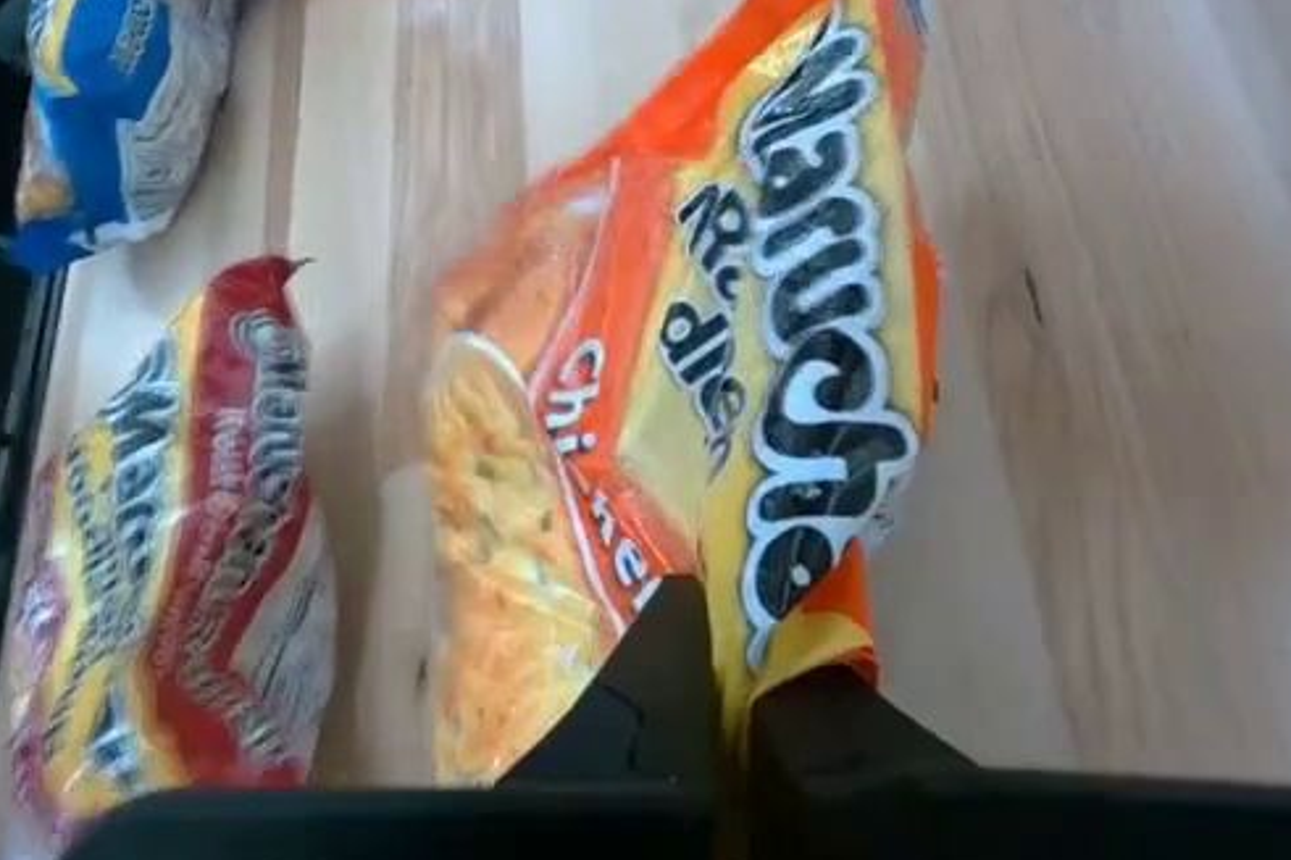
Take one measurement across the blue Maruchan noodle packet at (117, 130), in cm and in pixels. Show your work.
Real span ≈ 5.6 cm
Edges: (26, 124), (205, 136)
Span in the image = √((205 - 26)² + (136 - 124)²) = 179 px
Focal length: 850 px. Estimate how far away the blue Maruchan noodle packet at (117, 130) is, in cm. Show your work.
Distance from the camera = focal length × real span / span in the image = 850 × 5.6 / 179 = 26.6 cm
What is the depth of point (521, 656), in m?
0.127
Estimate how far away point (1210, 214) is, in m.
0.125
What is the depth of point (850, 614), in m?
0.078
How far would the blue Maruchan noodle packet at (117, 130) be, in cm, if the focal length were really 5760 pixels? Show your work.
Distance from the camera = focal length × real span / span in the image = 5760 × 5.6 / 179 = 180.2 cm
